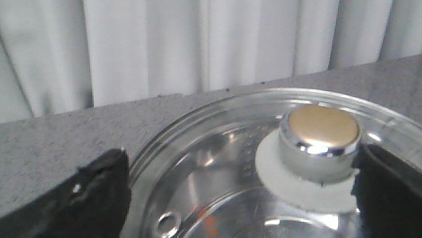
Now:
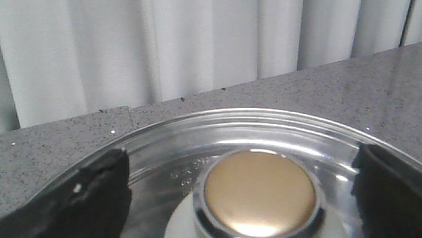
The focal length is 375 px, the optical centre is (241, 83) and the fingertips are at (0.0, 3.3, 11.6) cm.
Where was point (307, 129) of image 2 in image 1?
[343, 107]
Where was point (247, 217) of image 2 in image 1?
[315, 137]
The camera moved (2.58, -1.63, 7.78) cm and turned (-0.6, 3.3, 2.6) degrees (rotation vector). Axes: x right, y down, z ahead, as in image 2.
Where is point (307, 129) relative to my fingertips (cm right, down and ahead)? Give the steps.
Match in image 1: (343, 107)
Lens distortion: small
Without the rotation = (343, 107) rotated by (0.6, -3.3, -2.6) degrees = (321, 99)
Disparity in y = 99 - 129 = -30 px
Pixels from centre = 99 - 83 = 16 px
Depth = (focal length * move down - pixels from centre * move ahead) / disparity = (375 * (-1.63) - 16 * 7.78) / (-30) = (-611.25 - 124.48) / (-30) = -735.73 / (-30) = 24.5 cm
Right of the camera = (x - centre x) * depth / focal length = (307 - 241) * 24.5 / 375 = 4.3 cm
Down from the camera = (y - centre y) * depth / focal length = (129 - 83) * 24.5 / 375 = 3.0 cm
Offset = (right, down, depth) - fingertips = (4.3, 3.0, 24.5) - (0.0, 3.3, 11.6) = (4.3, -0.3, 12.9) cm
Between the fingers? no
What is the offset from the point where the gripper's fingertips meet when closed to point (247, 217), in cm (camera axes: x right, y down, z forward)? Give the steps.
Match in image 1: (315, 137)
Lens distortion: small
Without the rotation = (315, 137) rotated by (0.6, -3.3, -2.6) degrees = (295, 130)
Disparity in y = 130 - 217 = -87 px
Pixels from centre = 130 - 83 = 47 px
Depth = (focal length * move down - pixels from centre * move ahead) / disparity = (375 * (-1.63) - 47 * 7.78) / (-87) = (-611.25 - 365.66) / (-87) = -976.91 / (-87) = 11.2 cm
Right of the camera = (x - centre x) * depth / focal length = (247 - 241) * 11.2 / 375 = 0.2 cm
Down from the camera = (y - centre y) * depth / focal length = (217 - 83) * 11.2 / 375 = 4.0 cm
Offset = (right, down, depth) - fingertips = (0.2, 4.0, 11.2) - (0.0, 3.3, 11.6) = (0.2, 0.7, -0.4) cm
Between the fingers? yes
